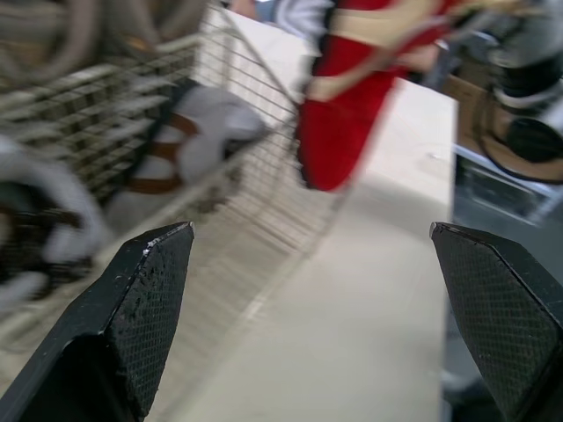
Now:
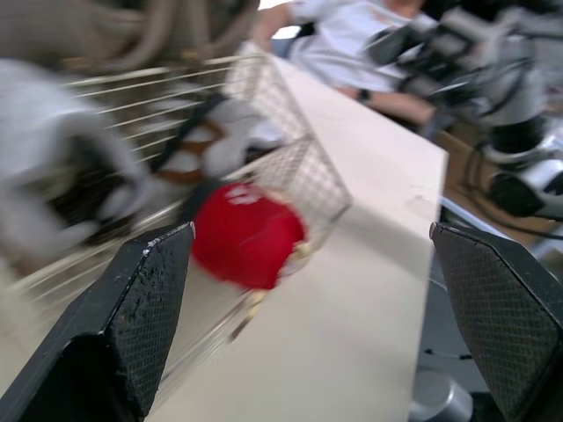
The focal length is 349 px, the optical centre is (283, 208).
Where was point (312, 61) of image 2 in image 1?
[301, 21]
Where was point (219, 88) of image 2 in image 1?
[188, 73]
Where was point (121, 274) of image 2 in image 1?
on the gripper
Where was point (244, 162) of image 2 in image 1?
[225, 158]
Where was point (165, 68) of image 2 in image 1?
[110, 64]
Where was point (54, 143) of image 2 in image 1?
out of view
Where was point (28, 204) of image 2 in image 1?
out of view
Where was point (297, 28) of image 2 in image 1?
out of view
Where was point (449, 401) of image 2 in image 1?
hidden
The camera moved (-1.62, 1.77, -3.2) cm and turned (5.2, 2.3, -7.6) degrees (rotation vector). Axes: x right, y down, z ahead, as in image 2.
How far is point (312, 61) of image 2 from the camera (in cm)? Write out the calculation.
In image 1: (301, 21)
Lens distortion: small
Corrected for the turn = (301, 21) rotated by (-5.2, -2.3, 7.6) degrees = (308, 63)
Parallax in x = 308 - 312 = -4 px, too small to triangulate
Depth ≈ 102.7 cm
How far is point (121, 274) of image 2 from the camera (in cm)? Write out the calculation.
In image 1: it moves with the camera, so can't triangulate
Depth ≈ 6.5 cm
